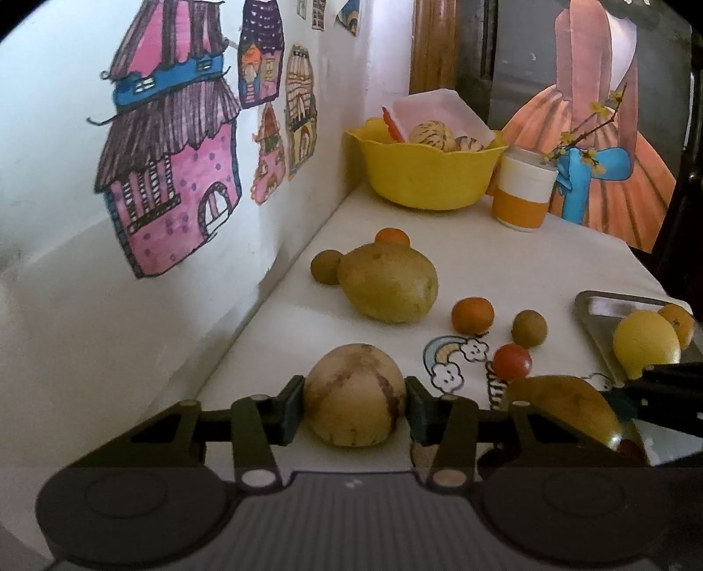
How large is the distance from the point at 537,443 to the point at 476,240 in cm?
31.5

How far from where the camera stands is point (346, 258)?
215 mm

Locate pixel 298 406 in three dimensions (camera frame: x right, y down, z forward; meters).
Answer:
(-0.023, 0.042, 0.130)

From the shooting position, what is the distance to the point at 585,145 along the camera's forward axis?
0.56 metres

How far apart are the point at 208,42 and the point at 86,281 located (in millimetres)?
103

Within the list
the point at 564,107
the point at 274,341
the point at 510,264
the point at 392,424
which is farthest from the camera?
the point at 564,107

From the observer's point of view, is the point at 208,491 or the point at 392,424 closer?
the point at 208,491

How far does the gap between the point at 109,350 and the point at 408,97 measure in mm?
404

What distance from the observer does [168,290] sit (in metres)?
0.12

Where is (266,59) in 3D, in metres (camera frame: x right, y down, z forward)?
(-0.047, -0.132, 0.133)

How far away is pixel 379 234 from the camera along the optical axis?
292mm

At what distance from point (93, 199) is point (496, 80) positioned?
2.522 ft

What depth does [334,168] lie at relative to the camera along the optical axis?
353 mm

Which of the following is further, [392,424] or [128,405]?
[392,424]

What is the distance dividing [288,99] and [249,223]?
0.10 m

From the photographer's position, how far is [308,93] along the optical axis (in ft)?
0.73

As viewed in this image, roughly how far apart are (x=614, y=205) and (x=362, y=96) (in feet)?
2.28

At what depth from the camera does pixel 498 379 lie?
0.607 ft

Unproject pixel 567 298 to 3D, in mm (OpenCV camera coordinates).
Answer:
(204, -6, 264)

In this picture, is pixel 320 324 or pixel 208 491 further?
pixel 320 324

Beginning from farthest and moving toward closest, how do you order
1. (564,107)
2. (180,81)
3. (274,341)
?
(564,107), (274,341), (180,81)

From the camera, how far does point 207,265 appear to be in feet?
0.46

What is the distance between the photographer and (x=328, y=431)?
130 millimetres
